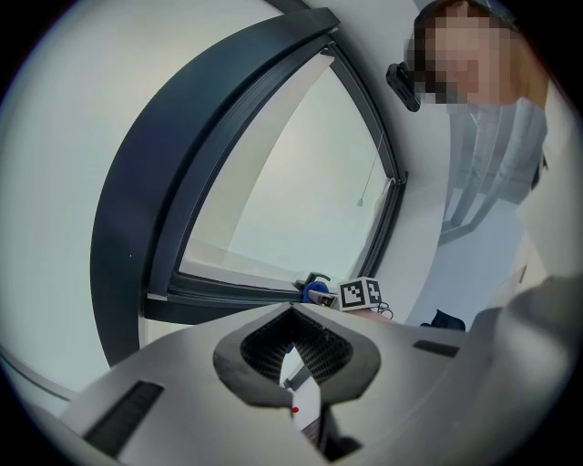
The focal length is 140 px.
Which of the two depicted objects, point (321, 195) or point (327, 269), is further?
point (327, 269)

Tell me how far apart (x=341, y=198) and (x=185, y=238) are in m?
0.478

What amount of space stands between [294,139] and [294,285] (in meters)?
0.419

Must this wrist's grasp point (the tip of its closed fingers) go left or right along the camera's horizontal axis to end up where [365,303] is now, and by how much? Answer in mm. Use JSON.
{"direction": "right", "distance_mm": 141}

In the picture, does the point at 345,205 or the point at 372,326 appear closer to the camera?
the point at 372,326

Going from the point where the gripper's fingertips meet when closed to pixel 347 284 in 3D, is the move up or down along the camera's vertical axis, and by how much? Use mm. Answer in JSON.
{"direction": "down", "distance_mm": 57}

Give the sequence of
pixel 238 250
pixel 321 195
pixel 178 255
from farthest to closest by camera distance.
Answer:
pixel 321 195
pixel 238 250
pixel 178 255

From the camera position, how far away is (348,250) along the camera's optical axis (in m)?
0.615

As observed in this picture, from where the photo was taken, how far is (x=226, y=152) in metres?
0.175

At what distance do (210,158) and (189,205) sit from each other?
0.069 metres

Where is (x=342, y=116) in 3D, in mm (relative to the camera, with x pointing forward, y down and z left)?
(381, -420, -187)

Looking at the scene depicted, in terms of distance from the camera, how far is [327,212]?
1.490 feet

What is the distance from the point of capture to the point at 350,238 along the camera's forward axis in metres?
0.595

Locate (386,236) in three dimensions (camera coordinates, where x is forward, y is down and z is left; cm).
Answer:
(68.0, 1.1, -54.0)

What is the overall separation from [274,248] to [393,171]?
29.47 inches

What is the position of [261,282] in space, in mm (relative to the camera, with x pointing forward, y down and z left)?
(333, 122, 72)

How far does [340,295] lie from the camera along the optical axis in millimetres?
279

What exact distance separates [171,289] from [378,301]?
39.2 cm

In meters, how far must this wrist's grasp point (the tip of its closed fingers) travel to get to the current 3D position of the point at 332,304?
0.248

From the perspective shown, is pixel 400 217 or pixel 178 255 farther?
pixel 400 217

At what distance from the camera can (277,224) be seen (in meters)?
0.351

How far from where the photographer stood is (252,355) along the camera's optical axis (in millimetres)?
62

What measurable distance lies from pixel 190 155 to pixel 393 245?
0.879m

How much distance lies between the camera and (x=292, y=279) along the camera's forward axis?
442 mm

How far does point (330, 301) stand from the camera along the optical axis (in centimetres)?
31.5

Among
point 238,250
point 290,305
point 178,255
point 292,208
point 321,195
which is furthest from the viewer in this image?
point 321,195

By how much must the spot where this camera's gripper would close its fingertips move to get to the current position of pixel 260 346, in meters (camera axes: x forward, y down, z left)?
(-0.043, 0.013, 0.026)
